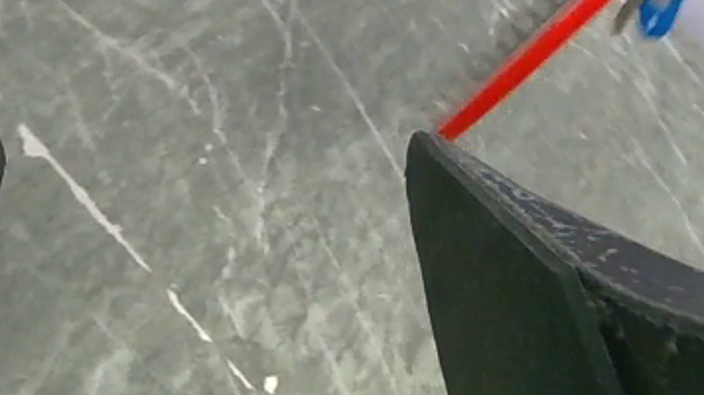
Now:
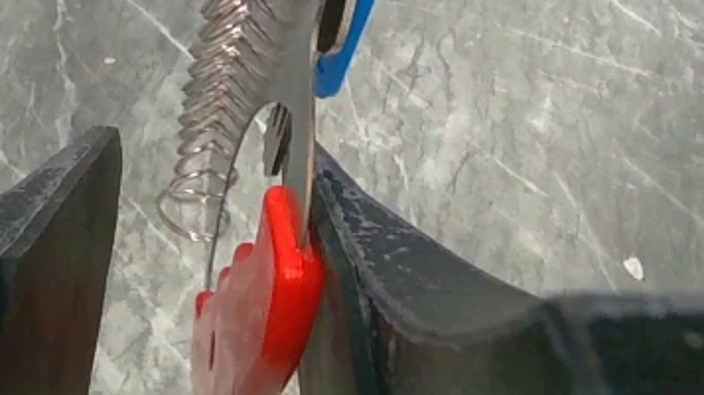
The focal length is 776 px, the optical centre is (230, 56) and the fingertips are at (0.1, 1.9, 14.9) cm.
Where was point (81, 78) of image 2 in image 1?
[293, 111]
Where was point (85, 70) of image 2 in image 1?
[297, 106]
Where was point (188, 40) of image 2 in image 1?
[376, 122]
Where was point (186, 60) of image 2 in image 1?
[372, 135]
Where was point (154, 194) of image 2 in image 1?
[330, 219]
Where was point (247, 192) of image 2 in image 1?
[403, 249]
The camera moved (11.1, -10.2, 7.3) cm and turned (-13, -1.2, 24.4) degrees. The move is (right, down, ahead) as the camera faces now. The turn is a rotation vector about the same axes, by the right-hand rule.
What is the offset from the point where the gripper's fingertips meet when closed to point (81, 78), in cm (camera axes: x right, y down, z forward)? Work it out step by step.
Match in image 1: (293, 111)
Lens distortion: small
Corrected for the turn = (293, 111) rotated by (13, 1.2, -24.4) degrees = (290, -96)
Shift in x = 290 - 81 = 209 px
Pixels from centre = 290 - 230 = 60 px
Depth = (focal length * move right - pixels from centre * move ahead) / shift = (776 * 11.1 - 60 * 7.3) / 209 = (8613.6 - 438) / 209 = 8175.6 / 209 = 39.1 cm
Right of the camera = (x - centre x) * depth / focal length = (81 - 230) * 39.1 / 776 = -7.5 cm
Down from the camera = (y - centre y) * depth / focal length = (78 - 56) * 39.1 / 776 = 1.1 cm
From the fingertips = (right, down, depth) - fingertips = (-7.5, 1.1, 39.1) - (0.1, 1.9, 14.9) = (-7.6, -0.8, 24.2) cm
Is that point where the fingertips would close? no
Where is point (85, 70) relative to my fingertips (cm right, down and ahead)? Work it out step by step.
Match in image 1: (297, 106)
Lens distortion: small
Corrected for the turn = (297, 106) rotated by (13, 1.2, -24.4) degrees = (292, -102)
Shift in x = 292 - 85 = 207 px
Pixels from centre = 292 - 230 = 62 px
Depth = (focal length * move right - pixels from centre * move ahead) / shift = (776 * 11.1 - 62 * 7.3) / 207 = (8613.6 - 452.6) / 207 = 8161 / 207 = 39.4 cm
Right of the camera = (x - centre x) * depth / focal length = (85 - 230) * 39.4 / 776 = -7.4 cm
Down from the camera = (y - centre y) * depth / focal length = (70 - 56) * 39.4 / 776 = 0.7 cm
From the fingertips = (right, down, depth) - fingertips = (-7.4, 0.7, 39.4) - (0.1, 1.9, 14.9) = (-7.5, -1.2, 24.5) cm
Is that point where the fingertips would close? no
